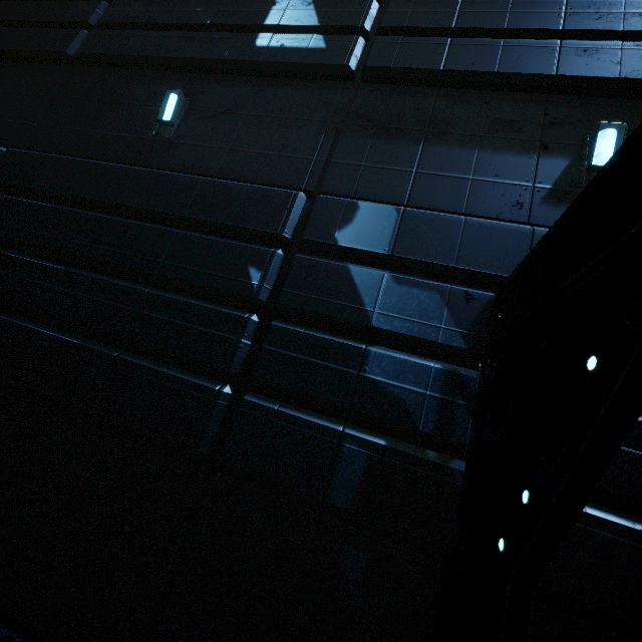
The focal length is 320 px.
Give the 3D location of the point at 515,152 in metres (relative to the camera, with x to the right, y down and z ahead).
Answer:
(2.63, -2.28, 4.36)

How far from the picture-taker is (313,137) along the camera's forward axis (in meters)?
5.02

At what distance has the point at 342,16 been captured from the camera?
5.52 meters

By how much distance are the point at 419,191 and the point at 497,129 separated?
1452mm

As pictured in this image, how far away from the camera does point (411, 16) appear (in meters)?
5.24

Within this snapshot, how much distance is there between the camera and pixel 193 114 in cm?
564

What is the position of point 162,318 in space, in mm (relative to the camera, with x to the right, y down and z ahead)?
(-2057, -32, 4152)

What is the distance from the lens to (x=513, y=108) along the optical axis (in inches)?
181

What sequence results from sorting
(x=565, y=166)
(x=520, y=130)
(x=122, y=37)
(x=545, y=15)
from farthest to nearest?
1. (x=122, y=37)
2. (x=545, y=15)
3. (x=520, y=130)
4. (x=565, y=166)

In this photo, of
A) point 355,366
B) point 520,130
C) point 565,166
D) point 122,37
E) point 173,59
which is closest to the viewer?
point 355,366

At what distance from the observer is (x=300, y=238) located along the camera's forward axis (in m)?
4.26

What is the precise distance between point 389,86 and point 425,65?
57 centimetres

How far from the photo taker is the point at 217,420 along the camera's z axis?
3.66 m

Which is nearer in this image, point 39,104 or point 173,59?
point 173,59

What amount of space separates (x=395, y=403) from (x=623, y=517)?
213cm

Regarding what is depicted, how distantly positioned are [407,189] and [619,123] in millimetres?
2644

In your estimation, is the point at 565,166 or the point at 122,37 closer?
the point at 565,166

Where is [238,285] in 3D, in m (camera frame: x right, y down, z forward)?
(-1.06, -0.46, 4.13)

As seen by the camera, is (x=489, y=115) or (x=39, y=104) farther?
(x=39, y=104)

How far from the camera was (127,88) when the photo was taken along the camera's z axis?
618 centimetres

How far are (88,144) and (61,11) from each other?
417cm

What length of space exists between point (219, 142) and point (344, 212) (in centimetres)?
273

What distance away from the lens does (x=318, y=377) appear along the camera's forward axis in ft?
11.8
